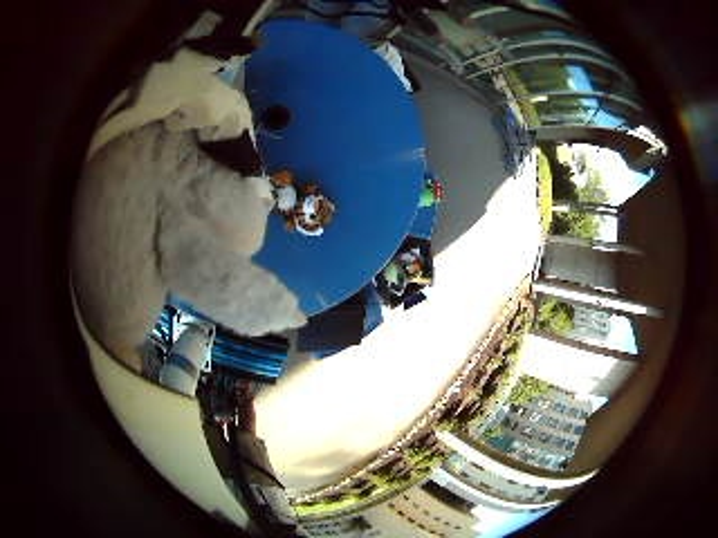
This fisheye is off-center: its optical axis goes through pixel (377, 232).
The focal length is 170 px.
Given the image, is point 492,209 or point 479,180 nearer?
point 479,180

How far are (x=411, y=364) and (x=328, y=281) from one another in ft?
6.721

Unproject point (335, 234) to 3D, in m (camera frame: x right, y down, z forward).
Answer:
(-0.111, -0.040, 0.451)

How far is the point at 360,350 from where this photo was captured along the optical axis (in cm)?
136.2

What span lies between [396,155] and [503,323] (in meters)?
6.151

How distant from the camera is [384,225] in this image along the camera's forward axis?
539 millimetres

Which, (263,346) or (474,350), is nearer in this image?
(263,346)

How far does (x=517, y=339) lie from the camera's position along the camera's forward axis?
414.6cm

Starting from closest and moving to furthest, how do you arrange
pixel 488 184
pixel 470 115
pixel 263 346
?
pixel 263 346
pixel 470 115
pixel 488 184

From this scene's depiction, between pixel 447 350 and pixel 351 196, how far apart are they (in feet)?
9.795

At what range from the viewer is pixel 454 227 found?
2.018 m

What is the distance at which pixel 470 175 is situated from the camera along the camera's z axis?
2.144m

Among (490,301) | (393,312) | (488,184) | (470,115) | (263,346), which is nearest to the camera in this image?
(263,346)

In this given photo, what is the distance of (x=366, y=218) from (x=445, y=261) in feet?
5.711

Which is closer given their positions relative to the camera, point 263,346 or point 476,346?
point 263,346

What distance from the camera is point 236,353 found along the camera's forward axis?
13.65 inches

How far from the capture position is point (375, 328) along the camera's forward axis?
3.138ft

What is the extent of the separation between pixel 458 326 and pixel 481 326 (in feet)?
4.432

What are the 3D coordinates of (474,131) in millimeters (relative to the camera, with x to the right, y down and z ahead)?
(1652, -1979, 2187)

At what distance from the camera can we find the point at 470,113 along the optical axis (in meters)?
2.097

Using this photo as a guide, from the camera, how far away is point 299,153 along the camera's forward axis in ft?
1.192

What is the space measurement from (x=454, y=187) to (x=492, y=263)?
212.9 centimetres

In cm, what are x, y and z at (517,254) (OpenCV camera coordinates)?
(448.5, 16.6, 435.4)
